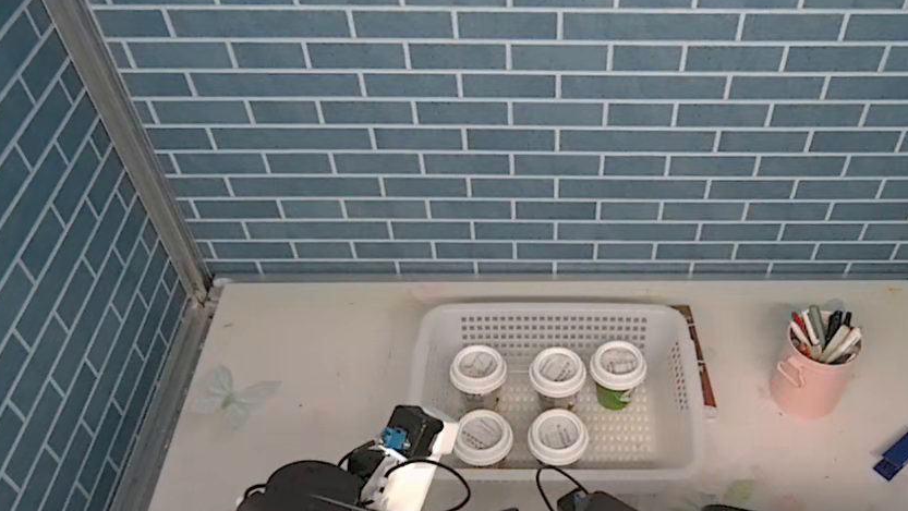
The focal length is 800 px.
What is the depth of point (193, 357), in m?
1.152
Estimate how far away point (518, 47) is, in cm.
97.7
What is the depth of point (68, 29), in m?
0.924
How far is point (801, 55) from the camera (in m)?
0.988
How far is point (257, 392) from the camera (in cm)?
109.4
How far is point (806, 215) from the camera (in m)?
1.182
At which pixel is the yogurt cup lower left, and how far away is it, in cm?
(479, 372), 102.3 cm
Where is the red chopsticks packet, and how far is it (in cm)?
(710, 386), 109.4 cm
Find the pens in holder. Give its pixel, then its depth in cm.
(834, 338), 102.6 cm
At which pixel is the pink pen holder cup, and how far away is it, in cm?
(809, 382), 101.4 cm
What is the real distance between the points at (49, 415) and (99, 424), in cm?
10.6
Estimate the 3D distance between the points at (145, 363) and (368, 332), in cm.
30.9
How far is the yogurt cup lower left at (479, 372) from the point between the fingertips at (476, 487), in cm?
34.4
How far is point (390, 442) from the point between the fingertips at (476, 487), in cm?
14.8
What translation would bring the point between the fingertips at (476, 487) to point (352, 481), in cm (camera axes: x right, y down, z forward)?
-6.6, -3.3, -16.6
